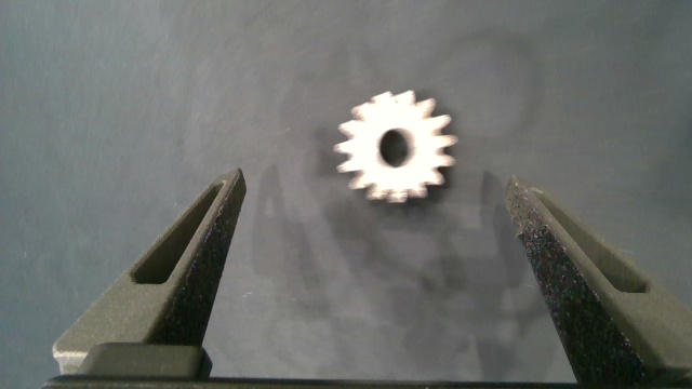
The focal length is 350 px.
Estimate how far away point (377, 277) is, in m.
0.175
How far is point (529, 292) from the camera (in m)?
0.170
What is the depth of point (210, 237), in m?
0.093
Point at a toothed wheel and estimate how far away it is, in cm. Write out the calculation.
Position in the image: (393, 125)
Opposite edges: (395, 95), (395, 201)
Size in the image = 201 - 95 = 106 px
Actual size: about 4.6 cm
Depth = focal length * actual size / size in the image = 350 * 4.6 / 106 = 15.2 cm
